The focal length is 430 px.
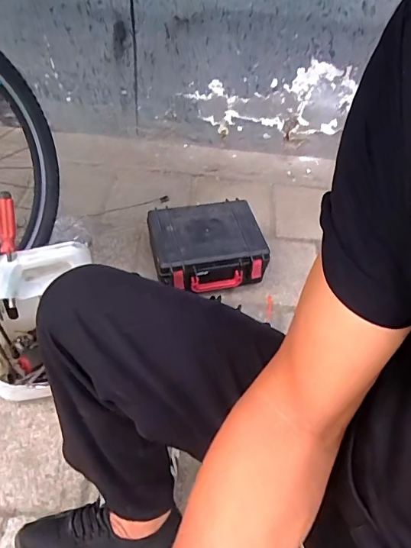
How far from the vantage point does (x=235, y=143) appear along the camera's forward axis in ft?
4.636

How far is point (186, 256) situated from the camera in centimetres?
101.1

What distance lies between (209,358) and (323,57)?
106.2 centimetres

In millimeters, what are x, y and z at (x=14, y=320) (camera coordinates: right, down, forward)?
(-403, 97, 906)

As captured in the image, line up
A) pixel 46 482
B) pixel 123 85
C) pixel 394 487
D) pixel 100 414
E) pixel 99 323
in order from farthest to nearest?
pixel 123 85
pixel 46 482
pixel 100 414
pixel 99 323
pixel 394 487

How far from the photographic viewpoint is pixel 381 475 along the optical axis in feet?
1.000

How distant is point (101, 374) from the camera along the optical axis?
0.483 meters

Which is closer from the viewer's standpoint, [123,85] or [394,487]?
[394,487]

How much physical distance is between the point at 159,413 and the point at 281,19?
1.083 meters

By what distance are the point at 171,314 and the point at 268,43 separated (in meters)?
0.997

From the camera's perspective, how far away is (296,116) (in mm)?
1352

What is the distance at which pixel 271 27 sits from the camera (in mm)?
1162

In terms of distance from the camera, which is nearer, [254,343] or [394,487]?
[394,487]

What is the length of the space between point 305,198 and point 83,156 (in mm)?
709

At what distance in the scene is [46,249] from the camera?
700mm

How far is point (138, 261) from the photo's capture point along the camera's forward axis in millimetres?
1138

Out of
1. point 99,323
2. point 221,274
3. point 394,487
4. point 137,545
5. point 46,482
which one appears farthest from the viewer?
point 221,274

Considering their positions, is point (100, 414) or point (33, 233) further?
point (33, 233)

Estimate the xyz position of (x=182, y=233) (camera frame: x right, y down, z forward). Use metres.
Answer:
(-0.058, -0.102, 1.075)

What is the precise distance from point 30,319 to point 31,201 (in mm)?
333

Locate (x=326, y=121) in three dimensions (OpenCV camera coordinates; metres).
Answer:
(0.384, -0.484, 1.366)

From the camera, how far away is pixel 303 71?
125.0cm

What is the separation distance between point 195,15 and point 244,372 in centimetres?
106.1
